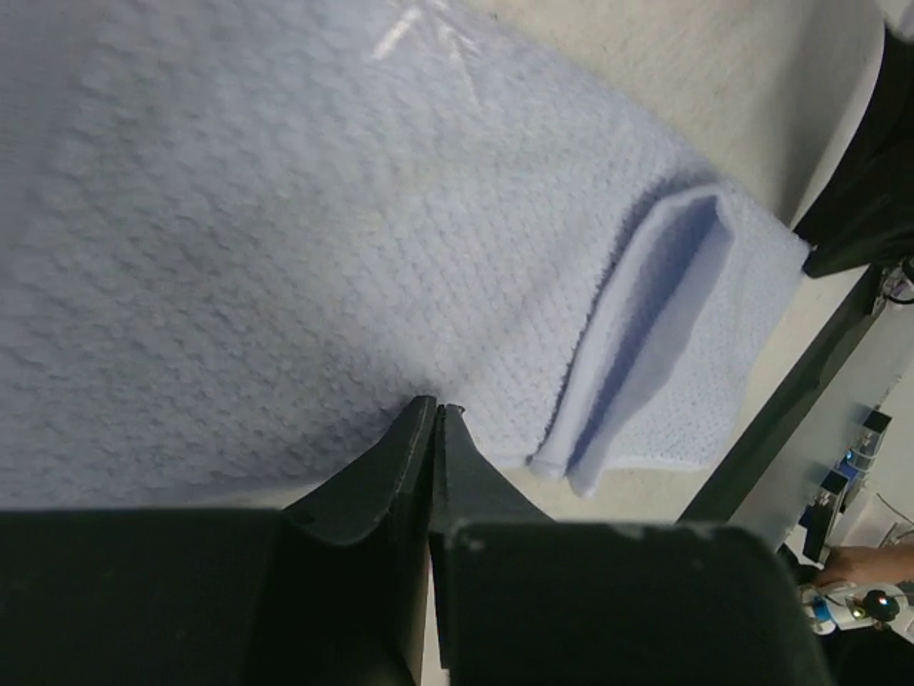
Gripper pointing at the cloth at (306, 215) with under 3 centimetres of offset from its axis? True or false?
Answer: False.
